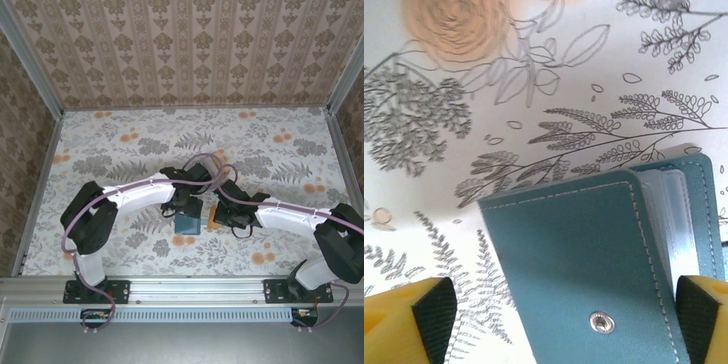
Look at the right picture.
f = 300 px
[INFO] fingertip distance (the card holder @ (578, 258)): 1 cm
